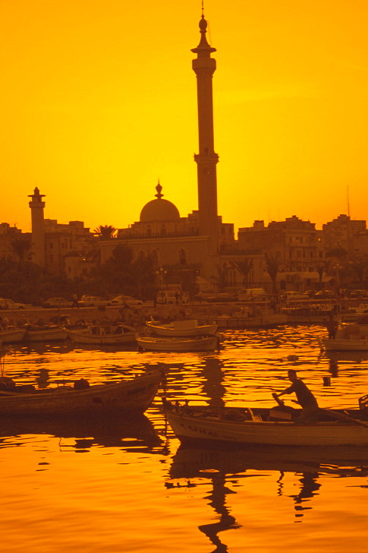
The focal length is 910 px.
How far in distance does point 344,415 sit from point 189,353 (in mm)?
34016

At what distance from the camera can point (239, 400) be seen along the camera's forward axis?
29470 millimetres

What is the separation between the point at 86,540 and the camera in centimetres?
1327

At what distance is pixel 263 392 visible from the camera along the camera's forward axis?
31.6 meters

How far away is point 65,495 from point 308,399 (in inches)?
220

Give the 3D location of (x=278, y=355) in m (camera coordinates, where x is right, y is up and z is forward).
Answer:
(5.02, -4.19, 48.29)

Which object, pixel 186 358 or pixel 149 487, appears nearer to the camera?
pixel 149 487

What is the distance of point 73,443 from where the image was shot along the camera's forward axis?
22.6 meters

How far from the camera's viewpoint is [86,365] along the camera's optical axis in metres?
45.5

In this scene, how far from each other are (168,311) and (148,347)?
2189 centimetres

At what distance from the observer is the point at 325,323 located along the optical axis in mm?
73794

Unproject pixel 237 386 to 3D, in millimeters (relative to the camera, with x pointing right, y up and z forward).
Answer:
(2029, -4133, 34066)

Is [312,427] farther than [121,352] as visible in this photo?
No

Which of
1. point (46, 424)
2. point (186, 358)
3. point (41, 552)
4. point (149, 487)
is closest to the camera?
point (41, 552)

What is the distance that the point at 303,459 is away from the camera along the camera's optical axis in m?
18.8

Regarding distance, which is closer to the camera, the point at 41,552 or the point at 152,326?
the point at 41,552

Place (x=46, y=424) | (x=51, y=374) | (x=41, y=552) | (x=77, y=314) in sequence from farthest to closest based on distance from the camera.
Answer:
(x=77, y=314) → (x=51, y=374) → (x=46, y=424) → (x=41, y=552)

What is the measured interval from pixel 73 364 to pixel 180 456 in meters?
26.5

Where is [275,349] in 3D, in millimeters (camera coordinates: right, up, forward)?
(5278, -4206, 52516)

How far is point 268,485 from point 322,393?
13575 mm

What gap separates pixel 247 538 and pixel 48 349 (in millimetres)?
45434

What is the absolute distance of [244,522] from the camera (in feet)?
46.3

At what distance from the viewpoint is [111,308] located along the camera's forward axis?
77.9m
